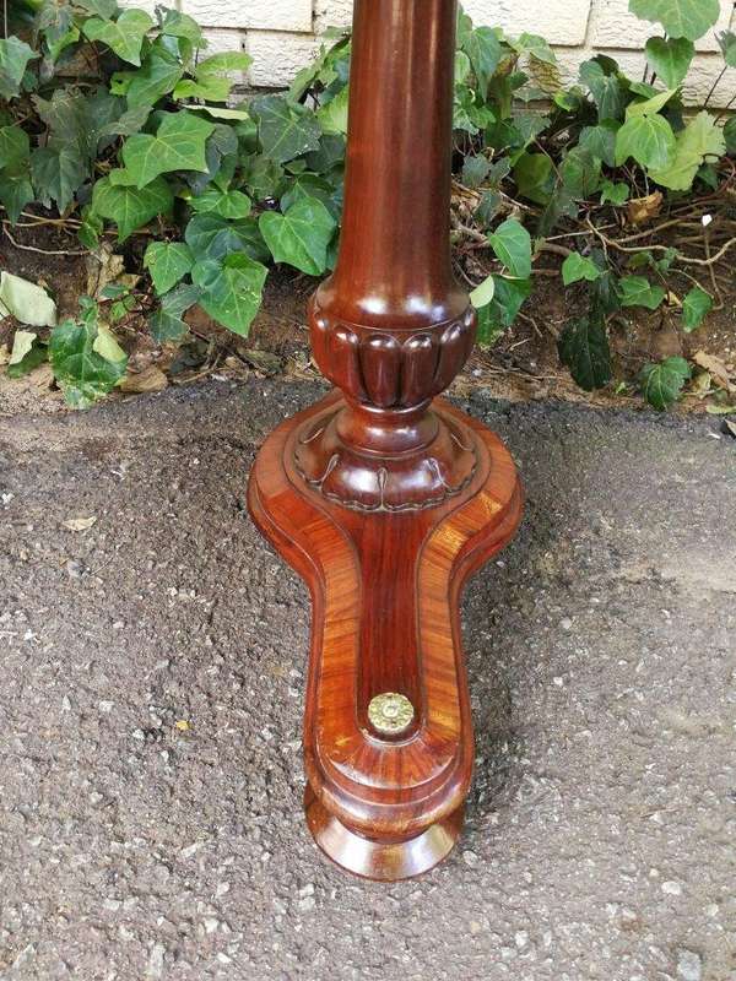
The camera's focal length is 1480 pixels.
1. Which object lies further away from the lens, the curved table foot at (388, 645) or the green ivy leaf at (167, 147)?
green ivy leaf
2. How much distance lies between the green ivy leaf at (167, 147) and the point at (664, 840), point to point? In millimeters, please.
676
3. Which has more distance from the camera: the point at (513, 86) or the point at (664, 840)?
point at (513, 86)
4. From the camera's point of view, which is nearer: the point at (6, 829) or the point at (63, 576)?
point at (6, 829)
5. Give the 3D distance separating the curved table foot at (388, 645) and the point at (513, 86). In millimeters, please.
591
6. How long would a straight line from the point at (6, 829) to the point at (63, 576) be? In millimeters, please.
239
